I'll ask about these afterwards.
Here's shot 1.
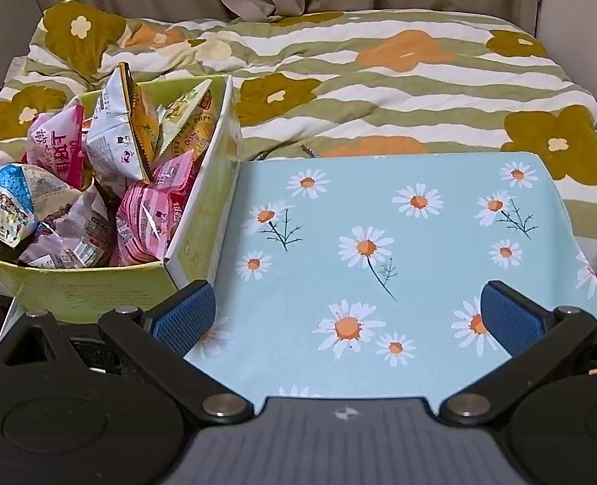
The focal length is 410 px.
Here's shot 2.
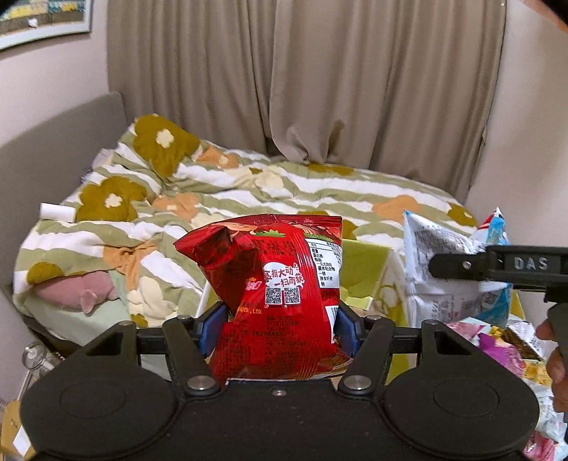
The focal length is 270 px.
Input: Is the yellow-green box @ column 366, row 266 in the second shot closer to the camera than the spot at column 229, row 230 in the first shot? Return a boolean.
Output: true
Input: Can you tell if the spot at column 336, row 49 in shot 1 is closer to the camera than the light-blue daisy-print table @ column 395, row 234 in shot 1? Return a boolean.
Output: false
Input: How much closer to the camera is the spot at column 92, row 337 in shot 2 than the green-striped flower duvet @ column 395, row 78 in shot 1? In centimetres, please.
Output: 38.3
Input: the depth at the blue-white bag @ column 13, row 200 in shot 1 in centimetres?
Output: 33.5
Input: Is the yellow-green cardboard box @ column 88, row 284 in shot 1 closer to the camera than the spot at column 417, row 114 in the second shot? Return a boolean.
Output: true
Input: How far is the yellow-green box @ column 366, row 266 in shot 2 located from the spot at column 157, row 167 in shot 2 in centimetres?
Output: 94.3
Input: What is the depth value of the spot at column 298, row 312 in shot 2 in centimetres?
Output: 11.4
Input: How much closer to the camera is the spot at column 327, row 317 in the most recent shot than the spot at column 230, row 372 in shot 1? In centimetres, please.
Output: 26.7
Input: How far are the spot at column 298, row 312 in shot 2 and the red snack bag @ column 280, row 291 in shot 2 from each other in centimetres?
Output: 1.2
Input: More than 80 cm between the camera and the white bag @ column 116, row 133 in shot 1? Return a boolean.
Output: false
